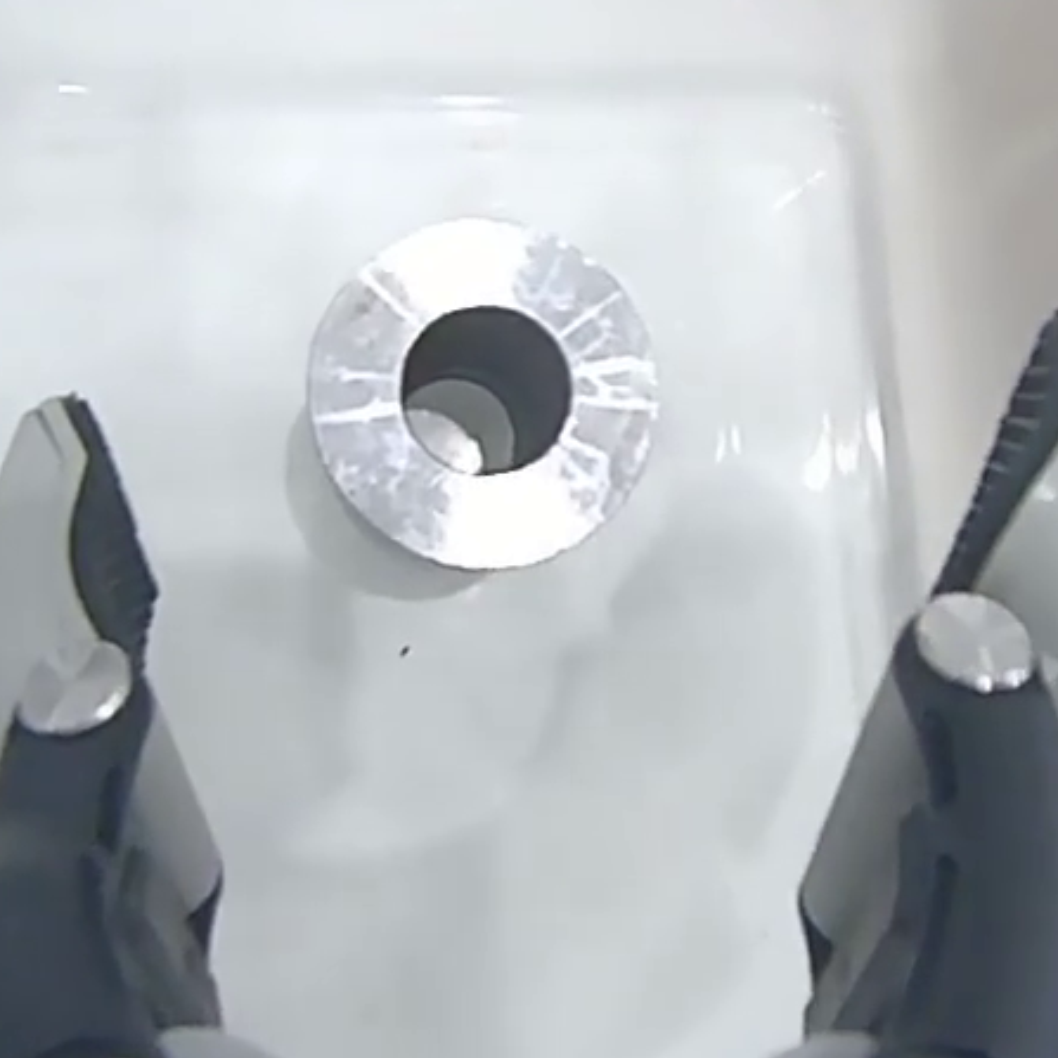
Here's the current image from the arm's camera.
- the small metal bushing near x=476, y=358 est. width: 3.7 cm
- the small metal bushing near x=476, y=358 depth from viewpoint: 13.4 cm
